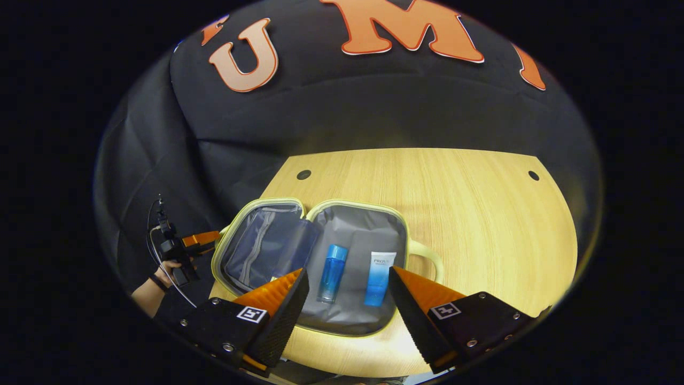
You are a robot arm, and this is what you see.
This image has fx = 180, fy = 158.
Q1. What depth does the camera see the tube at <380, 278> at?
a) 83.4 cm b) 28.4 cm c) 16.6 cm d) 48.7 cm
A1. b) 28.4 cm

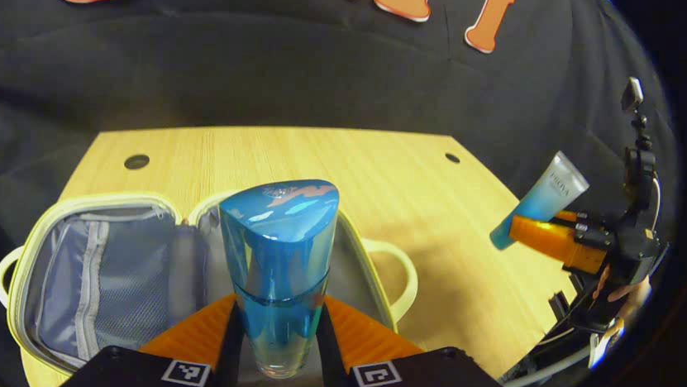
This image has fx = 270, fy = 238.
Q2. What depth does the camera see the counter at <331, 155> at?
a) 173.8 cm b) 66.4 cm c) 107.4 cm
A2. b) 66.4 cm

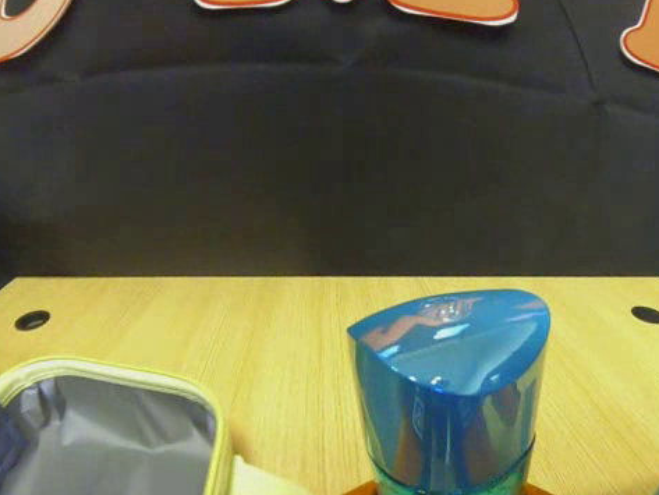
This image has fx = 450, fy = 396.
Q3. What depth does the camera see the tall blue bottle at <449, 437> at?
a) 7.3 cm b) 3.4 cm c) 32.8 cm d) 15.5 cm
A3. a) 7.3 cm

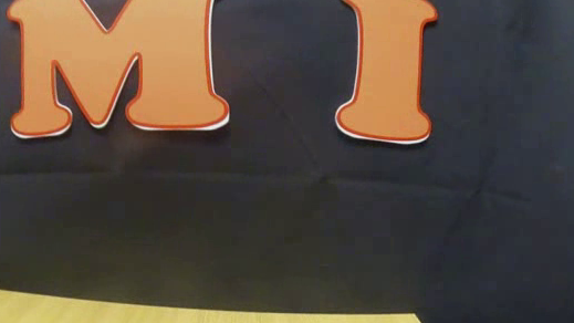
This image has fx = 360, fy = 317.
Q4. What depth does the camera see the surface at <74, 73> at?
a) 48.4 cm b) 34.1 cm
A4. a) 48.4 cm

